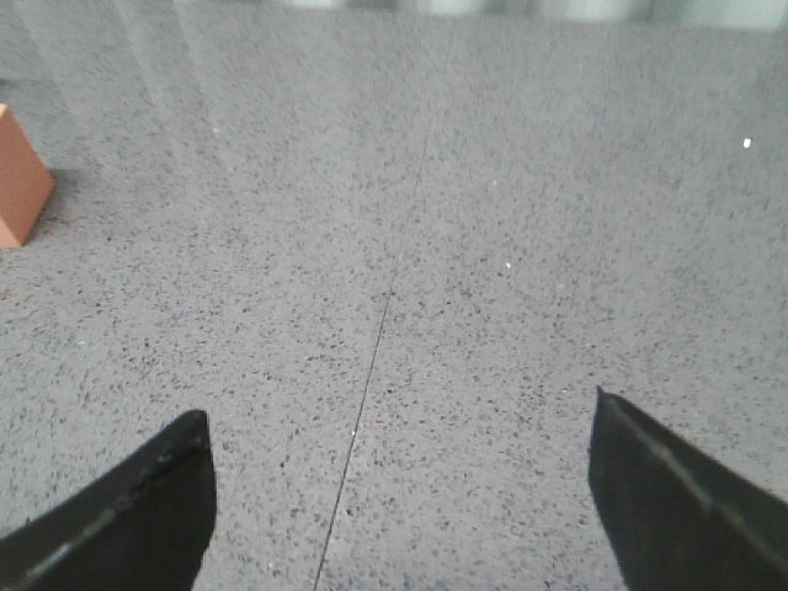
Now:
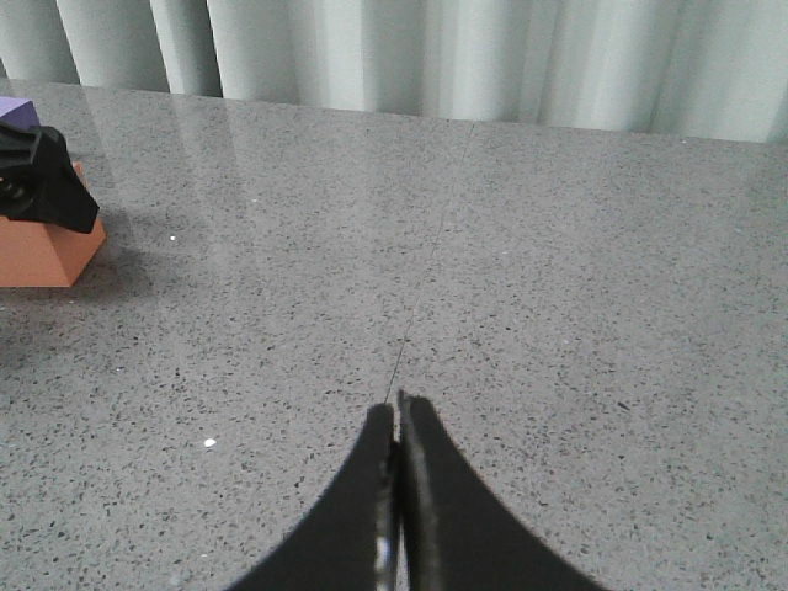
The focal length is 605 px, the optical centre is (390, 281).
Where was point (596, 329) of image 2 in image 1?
[594, 269]
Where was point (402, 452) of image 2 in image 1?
on the gripper
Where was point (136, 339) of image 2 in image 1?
[98, 305]
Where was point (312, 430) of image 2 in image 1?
[296, 404]
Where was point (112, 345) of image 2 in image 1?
[74, 314]
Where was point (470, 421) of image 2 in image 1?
[463, 385]
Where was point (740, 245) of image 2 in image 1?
[748, 160]
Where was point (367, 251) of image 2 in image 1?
[344, 188]
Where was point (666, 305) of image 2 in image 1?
[669, 237]
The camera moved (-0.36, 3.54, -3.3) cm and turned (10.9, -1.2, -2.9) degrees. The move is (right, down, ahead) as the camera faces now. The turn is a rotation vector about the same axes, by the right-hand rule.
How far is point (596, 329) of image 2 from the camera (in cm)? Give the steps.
Match in image 1: (594, 269)
Lens distortion: small
With the camera's turn undone = (594, 269) rotated by (-10.9, 1.2, 2.9) degrees = (609, 396)
Shift in y = 396 − 329 = 67 px
Pixels from centre = 396 − 281 = 115 px
Depth = (focal length × move down − pixels from centre × move ahead) / shift = (605 × 3.54 − 115 × (-3.3)) / 67 = (2141.7 − (-379.5)) / 67 = 2521.2 / 67 = 37.6 cm
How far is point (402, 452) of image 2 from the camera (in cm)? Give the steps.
Match in image 1: it moves with the camera, so can't triangulate
Estimated depth ≈ 9.3 cm
